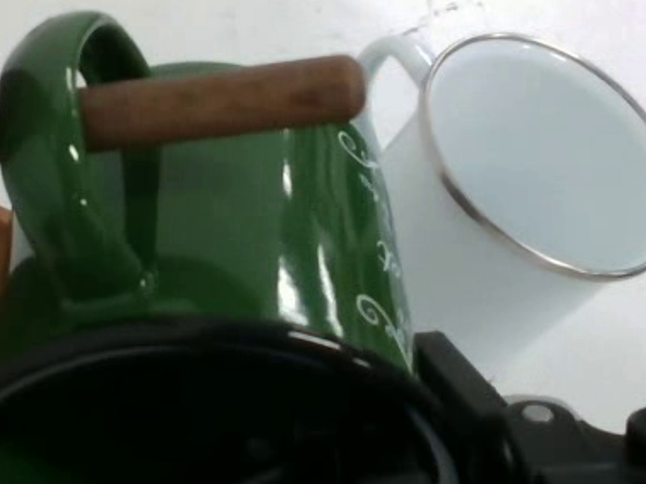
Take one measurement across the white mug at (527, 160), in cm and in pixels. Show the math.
True span ≈ 8.5 cm
Opposite edges: (502, 34), (559, 313)
Apparent span = √((559 − 502)² + (313 − 34)²) = 285 px
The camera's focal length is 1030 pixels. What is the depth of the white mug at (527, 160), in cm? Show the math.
Depth = focal length × true span ÷ apparent span = 1030 × 8.5 ÷ 285 = 30.7 cm
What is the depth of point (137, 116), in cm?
14.5
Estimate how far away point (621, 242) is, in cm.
30.2
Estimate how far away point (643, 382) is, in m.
0.370
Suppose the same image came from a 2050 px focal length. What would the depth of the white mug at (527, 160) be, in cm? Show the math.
Depth = focal length × true span ÷ apparent span = 2050 × 8.5 ÷ 285 = 61.1 cm
